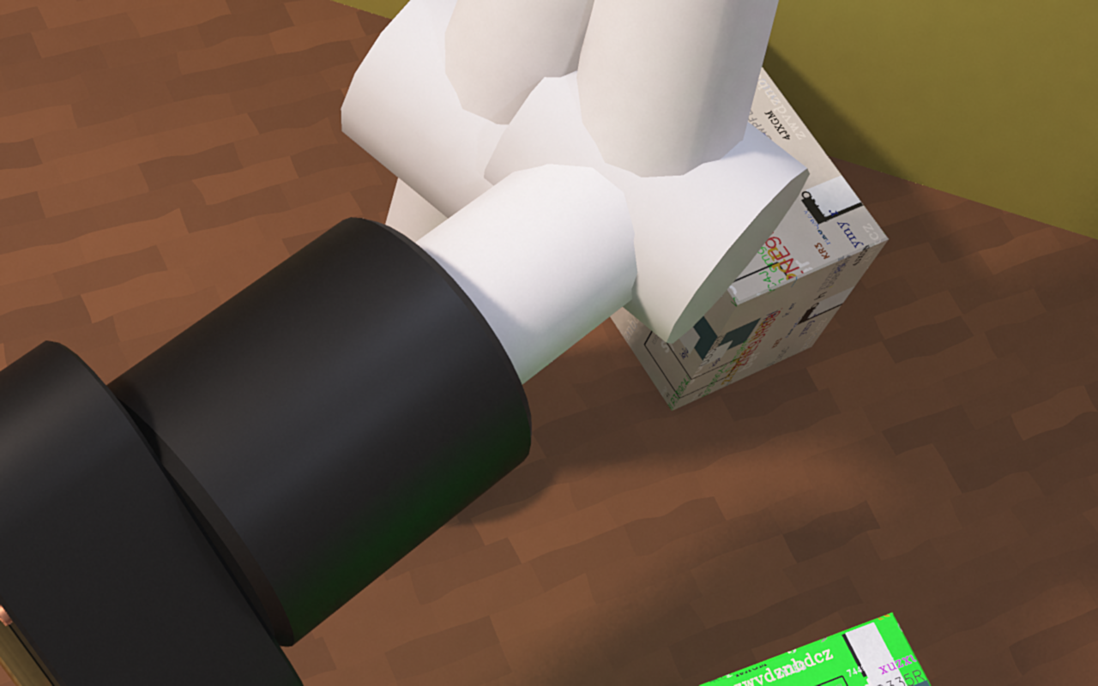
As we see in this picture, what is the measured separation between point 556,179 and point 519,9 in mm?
42

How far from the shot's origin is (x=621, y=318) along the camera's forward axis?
2.224ft

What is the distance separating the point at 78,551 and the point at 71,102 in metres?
0.344

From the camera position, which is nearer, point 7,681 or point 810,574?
point 7,681

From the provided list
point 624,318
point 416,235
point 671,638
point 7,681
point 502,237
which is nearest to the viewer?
point 502,237

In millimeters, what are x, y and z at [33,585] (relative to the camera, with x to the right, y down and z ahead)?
(-106, 50, 368)

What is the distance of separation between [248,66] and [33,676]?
1.200ft

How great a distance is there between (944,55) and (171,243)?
11.91 inches

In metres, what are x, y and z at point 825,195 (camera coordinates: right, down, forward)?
(0.098, -0.052, 0.637)

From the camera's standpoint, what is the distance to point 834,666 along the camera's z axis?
1.429ft

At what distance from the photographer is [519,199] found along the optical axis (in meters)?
0.434

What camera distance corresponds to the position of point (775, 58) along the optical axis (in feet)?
2.329

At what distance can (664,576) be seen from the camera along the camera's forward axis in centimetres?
63.6

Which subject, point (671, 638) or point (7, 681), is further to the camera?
point (671, 638)

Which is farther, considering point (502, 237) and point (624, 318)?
point (624, 318)

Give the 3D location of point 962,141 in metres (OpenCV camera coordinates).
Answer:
(0.169, -0.082, 0.729)

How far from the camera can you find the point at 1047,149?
0.723 m

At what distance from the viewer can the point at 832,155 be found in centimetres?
75.2

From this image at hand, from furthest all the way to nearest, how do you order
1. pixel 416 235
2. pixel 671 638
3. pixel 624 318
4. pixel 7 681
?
1. pixel 624 318
2. pixel 671 638
3. pixel 7 681
4. pixel 416 235

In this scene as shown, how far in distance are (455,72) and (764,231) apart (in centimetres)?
9.0

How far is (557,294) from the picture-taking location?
0.427 meters

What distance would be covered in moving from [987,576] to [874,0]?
22.0 cm

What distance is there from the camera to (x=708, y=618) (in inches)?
24.89
